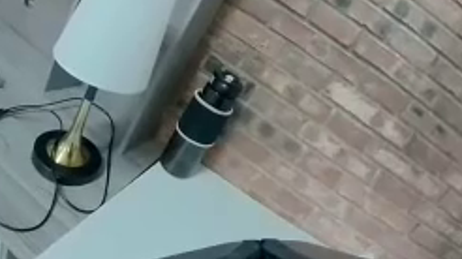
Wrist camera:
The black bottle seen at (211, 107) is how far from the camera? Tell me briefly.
55.5cm, roughly.
